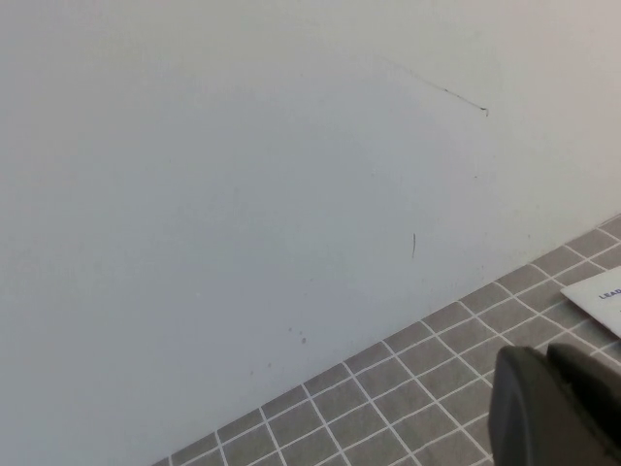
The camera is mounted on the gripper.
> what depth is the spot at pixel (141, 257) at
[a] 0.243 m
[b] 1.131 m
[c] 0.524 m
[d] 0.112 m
[c] 0.524 m
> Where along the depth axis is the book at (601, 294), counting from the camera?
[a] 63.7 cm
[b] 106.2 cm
[a] 63.7 cm
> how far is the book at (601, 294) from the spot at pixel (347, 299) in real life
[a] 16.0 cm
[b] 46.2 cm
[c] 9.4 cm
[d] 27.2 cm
[d] 27.2 cm
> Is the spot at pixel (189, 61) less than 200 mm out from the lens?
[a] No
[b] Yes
[a] No
